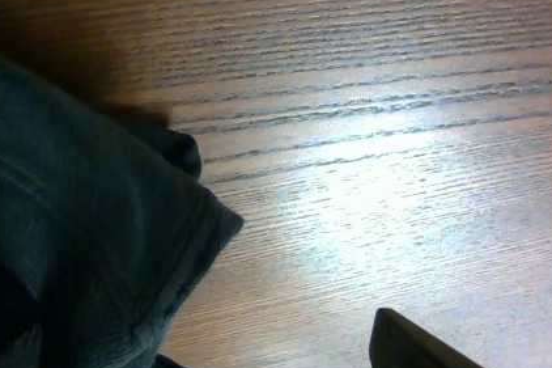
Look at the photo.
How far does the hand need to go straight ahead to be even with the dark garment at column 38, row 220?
0.2 inches ahead.
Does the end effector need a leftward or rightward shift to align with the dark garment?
left
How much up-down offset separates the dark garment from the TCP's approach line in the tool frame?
I'd say 1.0 inches up.
